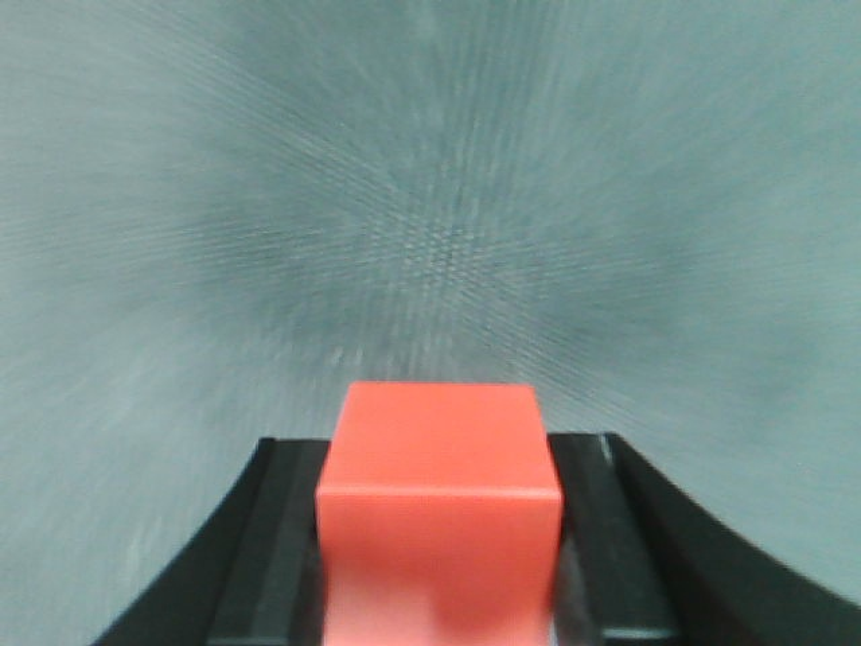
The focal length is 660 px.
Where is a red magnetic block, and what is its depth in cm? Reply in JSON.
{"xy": [440, 491], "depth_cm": 8.7}
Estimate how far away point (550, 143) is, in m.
0.127
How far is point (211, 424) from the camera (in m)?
0.143
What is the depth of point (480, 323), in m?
0.138
